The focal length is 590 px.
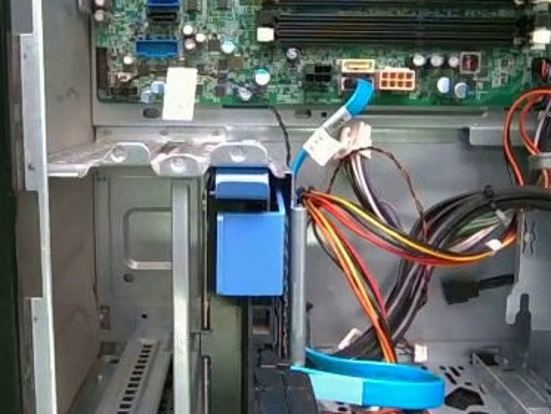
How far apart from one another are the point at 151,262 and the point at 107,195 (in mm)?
46

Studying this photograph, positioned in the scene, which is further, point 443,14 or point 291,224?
point 443,14

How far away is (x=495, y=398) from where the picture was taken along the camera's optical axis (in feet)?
1.028

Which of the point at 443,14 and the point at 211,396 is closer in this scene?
the point at 211,396

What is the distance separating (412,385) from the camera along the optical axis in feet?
0.633

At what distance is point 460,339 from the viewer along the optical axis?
35.9cm

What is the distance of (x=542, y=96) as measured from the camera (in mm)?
317

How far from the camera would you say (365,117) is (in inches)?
12.78

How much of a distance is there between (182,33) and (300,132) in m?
0.084

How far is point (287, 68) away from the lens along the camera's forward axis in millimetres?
308

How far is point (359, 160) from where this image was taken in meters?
0.313

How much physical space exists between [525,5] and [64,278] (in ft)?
0.878

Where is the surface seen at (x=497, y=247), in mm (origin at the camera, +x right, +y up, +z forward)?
(104, -19, 283)

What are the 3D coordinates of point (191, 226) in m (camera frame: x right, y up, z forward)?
(-0.027, -0.006, 0.186)

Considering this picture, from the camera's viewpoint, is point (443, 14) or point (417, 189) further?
point (417, 189)

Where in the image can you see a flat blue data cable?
(370, 377)

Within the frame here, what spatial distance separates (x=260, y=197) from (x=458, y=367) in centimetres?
22.8

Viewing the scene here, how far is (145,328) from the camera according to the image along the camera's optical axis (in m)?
0.341
